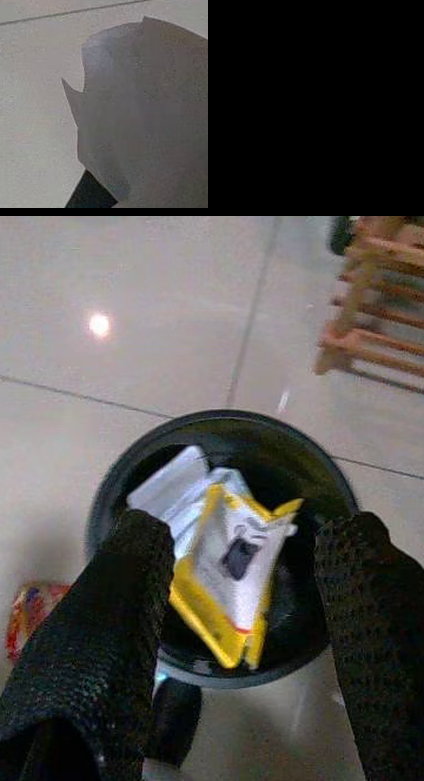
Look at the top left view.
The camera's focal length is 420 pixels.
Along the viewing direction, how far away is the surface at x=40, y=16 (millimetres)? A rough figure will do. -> approximately 725 mm
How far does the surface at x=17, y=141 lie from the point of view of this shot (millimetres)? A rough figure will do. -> approximately 689 mm
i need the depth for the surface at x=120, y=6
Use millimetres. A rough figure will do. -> approximately 703 mm
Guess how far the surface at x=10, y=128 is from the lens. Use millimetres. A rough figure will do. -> approximately 695 mm
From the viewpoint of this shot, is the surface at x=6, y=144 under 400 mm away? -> no
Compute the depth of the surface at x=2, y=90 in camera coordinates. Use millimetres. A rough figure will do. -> approximately 710 mm
